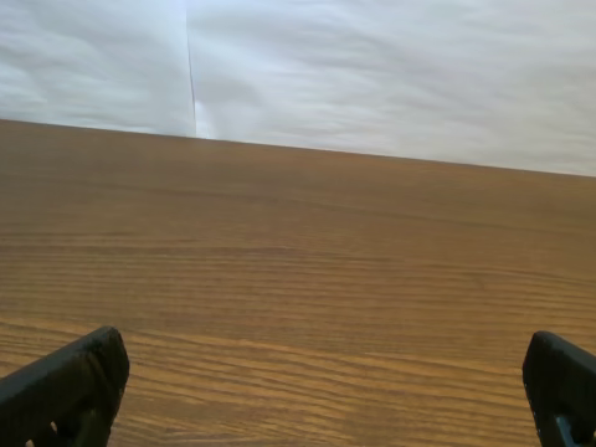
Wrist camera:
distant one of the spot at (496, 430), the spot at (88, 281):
spot at (88, 281)
